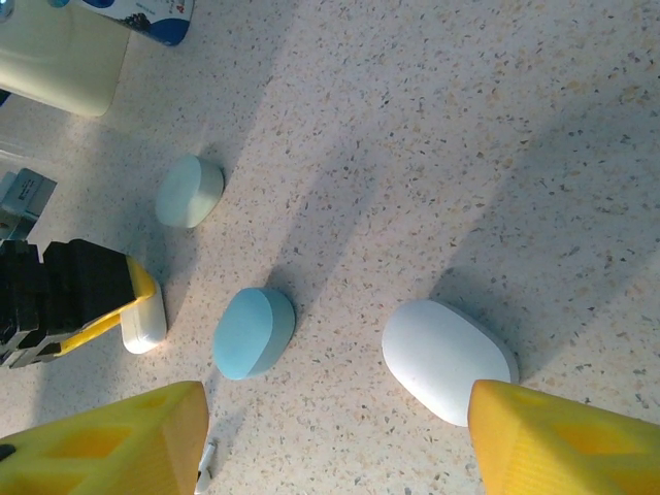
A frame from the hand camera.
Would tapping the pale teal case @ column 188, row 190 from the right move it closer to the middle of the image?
no
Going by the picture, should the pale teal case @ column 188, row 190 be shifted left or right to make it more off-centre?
left
